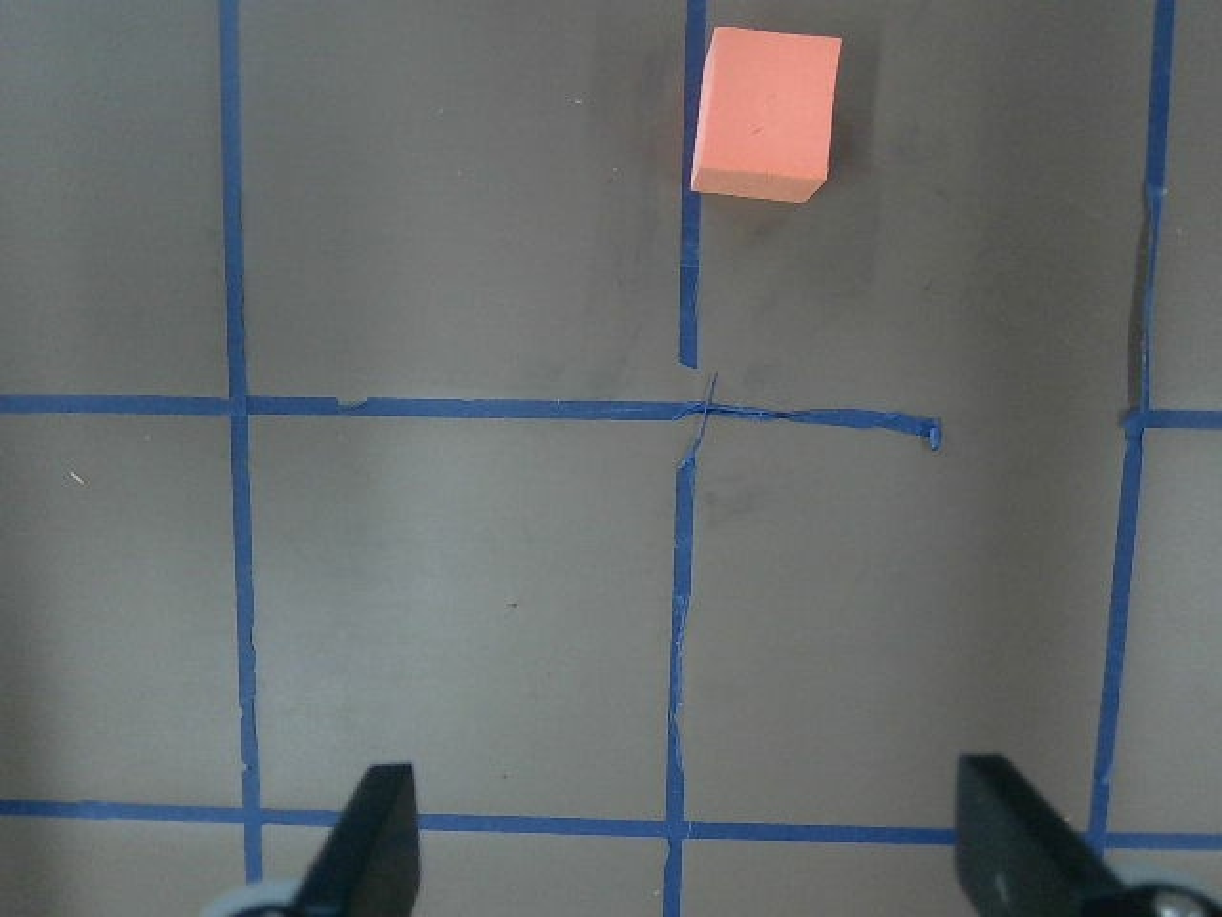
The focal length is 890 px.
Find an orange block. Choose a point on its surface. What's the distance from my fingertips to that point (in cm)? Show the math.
Where the fingertips would meet: pixel (680, 781), depth ≈ 16.0 cm
Orange block: pixel (766, 111), depth ≈ 40.2 cm
Forward = object depth - fingertip depth = 40.2 - 16.0 = 24.2 cm
Right of the fingertips ≈ 5.7 cm
Down from the fingertips ≈ -21.7 cm
Straight-line distance = √(forward² + right² + down²) = √(24.2² + 5.7² + (-21.7)²) = 33.0 cm
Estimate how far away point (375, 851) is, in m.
0.121
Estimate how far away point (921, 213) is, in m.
0.461
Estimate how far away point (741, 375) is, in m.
0.475
